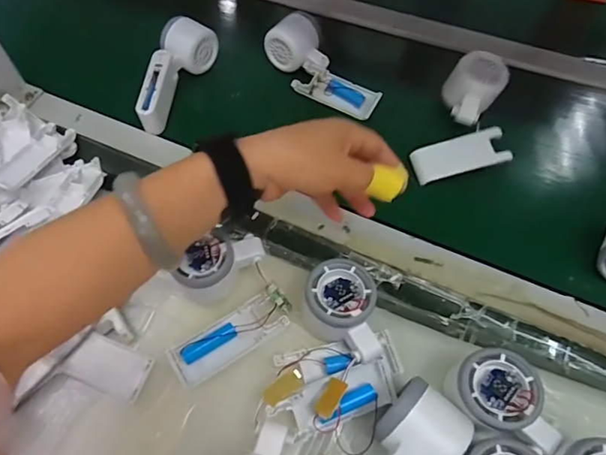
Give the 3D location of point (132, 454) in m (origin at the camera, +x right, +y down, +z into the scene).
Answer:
(-0.139, 0.184, 0.346)

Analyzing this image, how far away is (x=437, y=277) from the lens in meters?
0.447

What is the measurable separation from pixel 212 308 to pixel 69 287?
162 mm

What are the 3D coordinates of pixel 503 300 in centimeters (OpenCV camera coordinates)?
(18.4, 6.8, 42.9)

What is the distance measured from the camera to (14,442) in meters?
0.337

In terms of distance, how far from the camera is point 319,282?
1.218 ft

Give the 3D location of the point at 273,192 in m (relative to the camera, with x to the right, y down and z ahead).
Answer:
(-0.023, -0.025, 0.329)

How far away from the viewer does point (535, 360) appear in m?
0.408

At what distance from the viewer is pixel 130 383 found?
1.178ft

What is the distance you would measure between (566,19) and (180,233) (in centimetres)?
73.0

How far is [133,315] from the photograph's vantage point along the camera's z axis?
1.312 ft

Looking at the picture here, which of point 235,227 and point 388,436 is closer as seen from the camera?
point 388,436

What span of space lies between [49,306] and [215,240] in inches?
6.29

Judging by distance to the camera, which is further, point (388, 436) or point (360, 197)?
point (360, 197)

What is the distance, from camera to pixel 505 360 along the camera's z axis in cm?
35.2

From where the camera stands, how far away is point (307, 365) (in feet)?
1.256

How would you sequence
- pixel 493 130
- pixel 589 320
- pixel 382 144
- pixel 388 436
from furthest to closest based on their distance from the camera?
pixel 493 130 → pixel 589 320 → pixel 382 144 → pixel 388 436

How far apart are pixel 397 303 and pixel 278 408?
0.153 m

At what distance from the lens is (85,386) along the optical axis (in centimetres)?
36.5

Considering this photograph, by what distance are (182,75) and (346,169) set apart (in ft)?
1.170

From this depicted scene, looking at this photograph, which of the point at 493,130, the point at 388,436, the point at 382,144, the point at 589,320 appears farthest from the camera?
the point at 493,130

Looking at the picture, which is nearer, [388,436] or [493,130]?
[388,436]

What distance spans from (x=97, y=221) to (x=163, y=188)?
0.046 m
